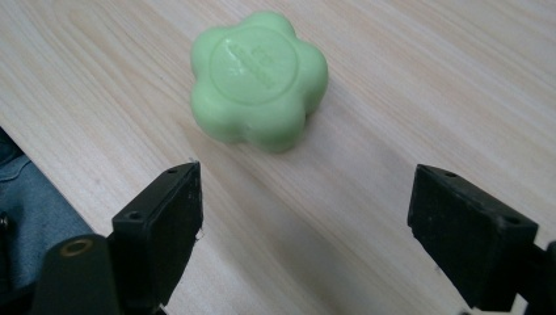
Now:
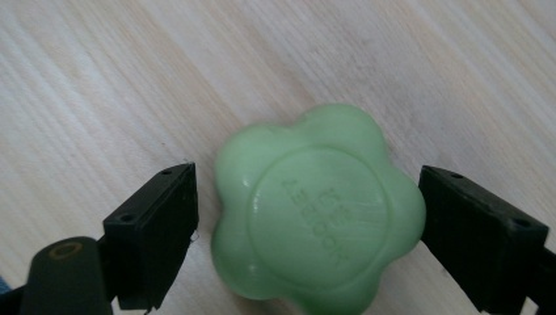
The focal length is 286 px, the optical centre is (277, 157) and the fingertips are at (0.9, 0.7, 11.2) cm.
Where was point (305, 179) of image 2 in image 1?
[242, 43]
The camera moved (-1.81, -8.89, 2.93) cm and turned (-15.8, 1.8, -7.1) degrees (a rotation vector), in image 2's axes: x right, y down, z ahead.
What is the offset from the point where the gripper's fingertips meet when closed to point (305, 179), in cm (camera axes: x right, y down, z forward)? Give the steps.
In image 1: (242, 43)
Lens distortion: small
Without the rotation = (242, 43) rotated by (15.8, -1.8, 7.1) degrees = (248, -68)
Shift in y = -68 − 179 = -247 px
Pixels from centre = -68 − 157 = -225 px
Depth = (focal length × move down − pixels from centre × move ahead) / shift = (286 × (-8.89) − (-225) × 2.93) / (-247) = (-2542.54 − (-659.25)) / (-247) = -1883.29 / (-247) = 7.6 cm
Right of the camera = (x − centre x) × depth / focal length = (305 − 277) × 7.6 / 286 = 0.7 cm
Down from the camera = (y − centre y) × depth / focal length = (179 − 157) × 7.6 / 286 = 0.6 cm
From the fingertips = (right, down, depth) − fingertips = (0.7, 0.6, 7.6) − (0.9, 0.7, 11.2) = (-0.2, -0.1, -3.6) cm
Would closing now pinch that exact spot? maybe
